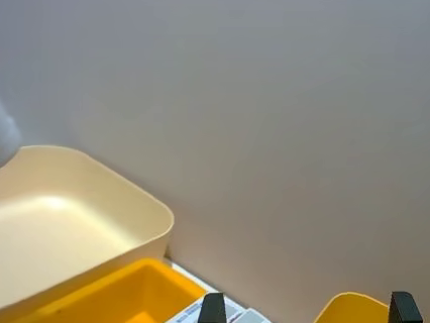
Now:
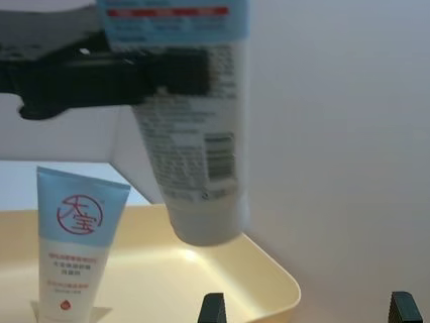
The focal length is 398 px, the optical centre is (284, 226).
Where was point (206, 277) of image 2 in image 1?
[78, 221]
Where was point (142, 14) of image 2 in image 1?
out of view
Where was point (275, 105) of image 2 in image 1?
[105, 12]
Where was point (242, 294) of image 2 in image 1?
[120, 232]
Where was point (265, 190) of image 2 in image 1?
[119, 115]
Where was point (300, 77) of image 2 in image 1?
out of view
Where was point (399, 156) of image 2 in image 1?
[242, 54]
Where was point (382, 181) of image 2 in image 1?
[230, 84]
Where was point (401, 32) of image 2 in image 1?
out of view
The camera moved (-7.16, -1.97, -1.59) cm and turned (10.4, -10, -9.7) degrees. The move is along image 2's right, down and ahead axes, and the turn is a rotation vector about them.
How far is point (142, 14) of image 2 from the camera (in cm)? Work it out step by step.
Same point in image 1: out of view, so can't triangulate
Depth ≈ 16.8 cm
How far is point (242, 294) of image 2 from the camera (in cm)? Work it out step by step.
Same point in image 1: (120, 232)
Lens distortion: small
Corrected for the turn = (120, 232) rotated by (-10.4, 10, 9.7) degrees = (190, 282)
Disparity in x = 190 - 242 = -52 px
Pixels from centre = 190 - 284 = -94 px
Depth = (focal length × move right - pixels from centre × move ahead) / disparity = (398 × (-7.16) - (-94) × (-1.59)) / (-52) = (-2849.68 - 149.46) / (-52) = -2999.14 / (-52) = 57.7 cm
